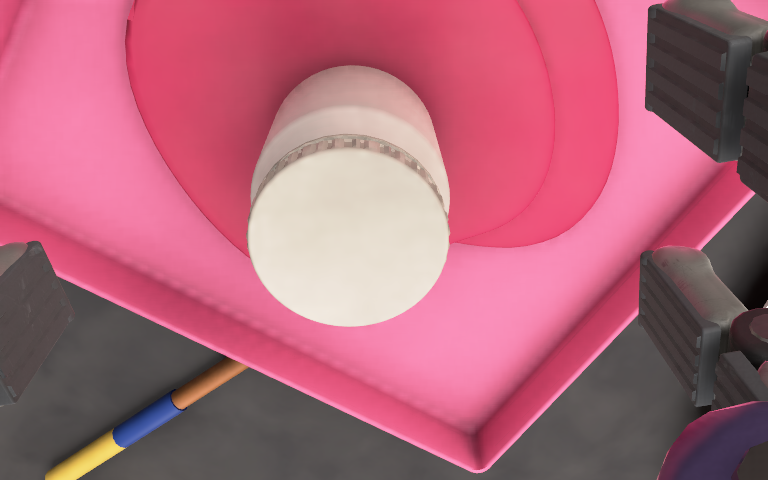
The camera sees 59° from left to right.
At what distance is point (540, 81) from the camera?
0.792 feet

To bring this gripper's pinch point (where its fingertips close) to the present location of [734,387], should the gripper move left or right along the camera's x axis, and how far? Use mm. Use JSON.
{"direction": "right", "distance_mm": 69}

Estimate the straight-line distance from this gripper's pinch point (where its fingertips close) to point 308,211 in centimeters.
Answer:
3.0

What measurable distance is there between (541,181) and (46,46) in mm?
190

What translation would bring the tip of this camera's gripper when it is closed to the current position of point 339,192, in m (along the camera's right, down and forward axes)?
(-0.003, -0.010, 0.025)

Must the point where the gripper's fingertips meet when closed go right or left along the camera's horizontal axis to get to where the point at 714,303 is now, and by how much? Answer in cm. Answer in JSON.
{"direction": "right", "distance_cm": 7.3}

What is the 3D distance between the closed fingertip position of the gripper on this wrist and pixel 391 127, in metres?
0.051

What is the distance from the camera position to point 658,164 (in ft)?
0.886

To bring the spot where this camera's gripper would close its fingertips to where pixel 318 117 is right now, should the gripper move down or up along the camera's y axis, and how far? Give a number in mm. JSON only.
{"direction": "up", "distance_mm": 32}

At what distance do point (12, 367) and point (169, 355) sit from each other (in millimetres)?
202

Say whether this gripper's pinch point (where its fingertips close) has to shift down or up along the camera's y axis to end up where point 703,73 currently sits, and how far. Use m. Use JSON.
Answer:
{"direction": "up", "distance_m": 0.025}

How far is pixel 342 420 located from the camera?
35.0cm

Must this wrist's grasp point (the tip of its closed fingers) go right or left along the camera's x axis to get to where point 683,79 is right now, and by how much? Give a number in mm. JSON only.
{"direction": "right", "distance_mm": 60}

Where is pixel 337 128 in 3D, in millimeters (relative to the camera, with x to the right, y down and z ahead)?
(-13, -30, 183)

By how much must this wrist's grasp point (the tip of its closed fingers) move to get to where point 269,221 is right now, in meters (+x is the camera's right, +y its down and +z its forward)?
(-0.021, -0.003, 0.028)

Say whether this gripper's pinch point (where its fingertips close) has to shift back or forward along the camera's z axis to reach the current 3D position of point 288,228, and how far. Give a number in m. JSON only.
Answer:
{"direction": "forward", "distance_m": 0.029}

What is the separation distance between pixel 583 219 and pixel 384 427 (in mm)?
125

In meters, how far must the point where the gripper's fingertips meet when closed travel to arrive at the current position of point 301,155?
0.031

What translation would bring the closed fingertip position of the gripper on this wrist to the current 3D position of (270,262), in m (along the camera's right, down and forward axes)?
(-0.022, 0.008, 0.034)

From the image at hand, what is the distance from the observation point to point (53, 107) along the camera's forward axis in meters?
0.254
